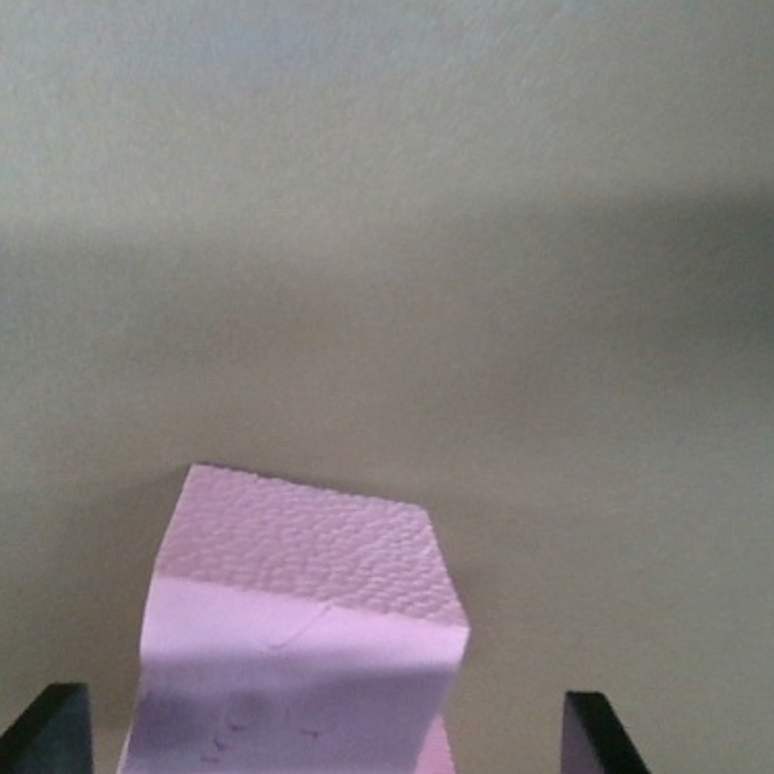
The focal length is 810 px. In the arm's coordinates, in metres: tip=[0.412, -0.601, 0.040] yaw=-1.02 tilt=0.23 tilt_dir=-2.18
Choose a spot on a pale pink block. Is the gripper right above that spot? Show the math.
Pale pink block: at (301, 679)
Where the gripper would land: (328, 732)
Gap right in the image ~ -0.004 m
Gap up in the image ~ 0.021 m
Image right, in the arm's axes = (cos(yaw), sin(yaw)) = (cos(-1.02), sin(-1.02)) = (0.523, -0.852)
Image up, in the arm's axes = (-sin(yaw), cos(yaw)) = (0.852, 0.523)
Move = gap right * image right + gap up * image up = -0.004 * (0.523, -0.852) + 0.021 * (0.852, 0.523) = (0.016, 0.014) m
New position = tip + move = (0.412, -0.601) + (0.016, 0.014) = (0.428, -0.587) m
Distance to move = sqrt(0.016**2 + 0.014**2) = 0.021 m
Lined up (within 0.02 m)? 0.021 >= 0.02, so no
